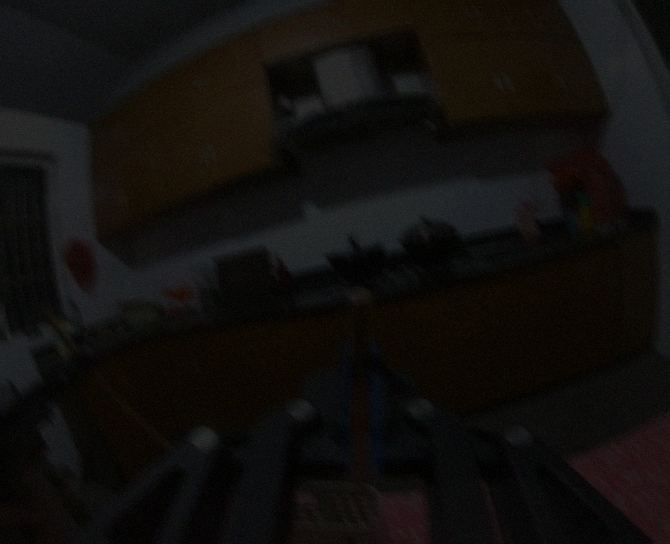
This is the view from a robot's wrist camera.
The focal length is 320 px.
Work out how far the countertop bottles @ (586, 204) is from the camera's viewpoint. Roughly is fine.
1.4 m
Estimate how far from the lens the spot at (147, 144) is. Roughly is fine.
1.7 m
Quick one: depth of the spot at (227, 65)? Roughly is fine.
1.5 m
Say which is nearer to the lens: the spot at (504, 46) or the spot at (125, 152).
the spot at (504, 46)
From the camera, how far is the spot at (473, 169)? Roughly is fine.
1.7 m
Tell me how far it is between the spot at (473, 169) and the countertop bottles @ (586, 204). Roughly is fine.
0.8 m
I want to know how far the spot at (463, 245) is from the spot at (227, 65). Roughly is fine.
1.8 m
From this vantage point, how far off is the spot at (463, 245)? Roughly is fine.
1.8 m
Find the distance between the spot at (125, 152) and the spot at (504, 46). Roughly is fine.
2.5 m
